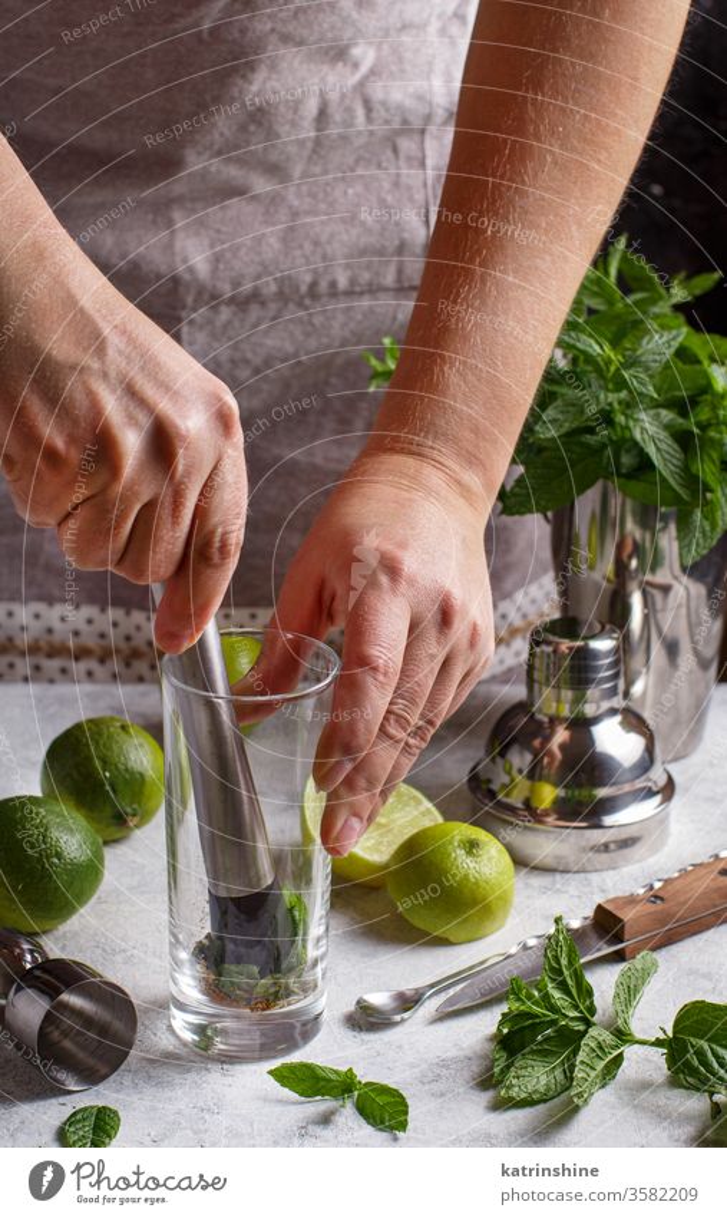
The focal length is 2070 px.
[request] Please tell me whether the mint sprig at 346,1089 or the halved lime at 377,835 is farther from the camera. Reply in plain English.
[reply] Between the halved lime at 377,835 and the mint sprig at 346,1089, the one that lies farther from the camera is the halved lime.
